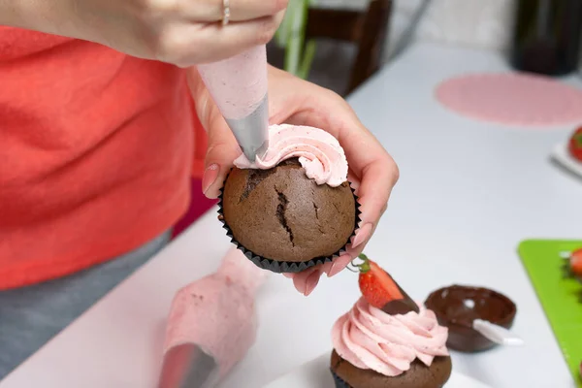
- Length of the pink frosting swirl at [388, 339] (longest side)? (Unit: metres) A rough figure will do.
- 0.06 metres.
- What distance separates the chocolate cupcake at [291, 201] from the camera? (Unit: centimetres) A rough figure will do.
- 50 centimetres.
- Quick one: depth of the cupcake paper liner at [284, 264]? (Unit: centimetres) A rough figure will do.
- 51 centimetres.
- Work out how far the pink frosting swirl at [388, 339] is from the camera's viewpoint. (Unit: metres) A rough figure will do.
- 0.53 metres.
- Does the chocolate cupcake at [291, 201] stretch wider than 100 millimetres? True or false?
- False.
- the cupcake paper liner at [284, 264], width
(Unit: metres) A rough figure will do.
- 0.06 metres.
